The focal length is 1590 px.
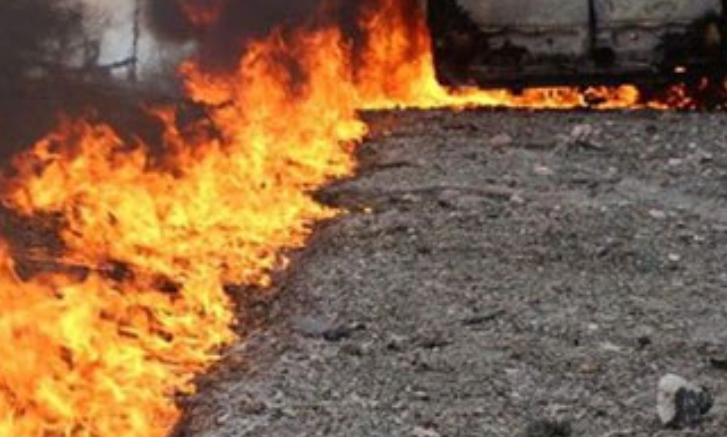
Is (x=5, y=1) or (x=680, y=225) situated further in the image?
(x=5, y=1)

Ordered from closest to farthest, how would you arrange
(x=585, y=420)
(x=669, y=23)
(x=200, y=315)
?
(x=585, y=420) < (x=200, y=315) < (x=669, y=23)

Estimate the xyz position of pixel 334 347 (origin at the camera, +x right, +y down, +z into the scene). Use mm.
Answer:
(-87, 383, 4719)

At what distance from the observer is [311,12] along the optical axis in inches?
456

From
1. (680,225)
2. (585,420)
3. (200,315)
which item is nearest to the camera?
(585,420)

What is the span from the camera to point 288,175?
7551 millimetres

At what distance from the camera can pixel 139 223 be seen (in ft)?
21.0

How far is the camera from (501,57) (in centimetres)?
1065

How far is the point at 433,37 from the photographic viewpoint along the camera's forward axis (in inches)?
424

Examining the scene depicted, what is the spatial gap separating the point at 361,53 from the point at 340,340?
7.20 meters

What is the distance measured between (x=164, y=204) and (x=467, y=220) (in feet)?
4.26

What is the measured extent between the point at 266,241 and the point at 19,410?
2228 millimetres

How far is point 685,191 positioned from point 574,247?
1.32 metres

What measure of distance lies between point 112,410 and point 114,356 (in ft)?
1.56

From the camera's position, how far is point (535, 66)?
1062 centimetres

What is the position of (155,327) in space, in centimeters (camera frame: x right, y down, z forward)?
(-66, 34, 505)

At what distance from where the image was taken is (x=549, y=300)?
5.16 meters

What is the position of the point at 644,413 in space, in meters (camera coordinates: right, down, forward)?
(0.71, 0.49, 4.03)

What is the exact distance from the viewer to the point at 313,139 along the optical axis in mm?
8714

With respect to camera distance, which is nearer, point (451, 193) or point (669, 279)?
point (669, 279)

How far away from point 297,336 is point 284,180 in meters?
2.65

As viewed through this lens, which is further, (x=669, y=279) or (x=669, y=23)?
(x=669, y=23)

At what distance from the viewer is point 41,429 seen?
3.96 m
